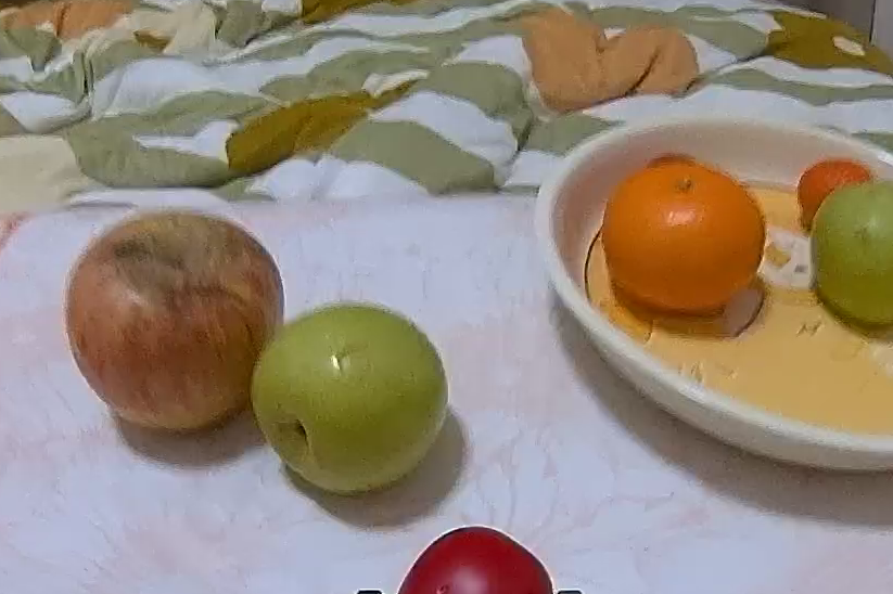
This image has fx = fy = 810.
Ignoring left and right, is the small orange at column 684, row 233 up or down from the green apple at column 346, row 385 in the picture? up
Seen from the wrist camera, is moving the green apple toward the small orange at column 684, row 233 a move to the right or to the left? right
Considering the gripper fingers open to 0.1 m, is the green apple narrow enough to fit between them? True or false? True.
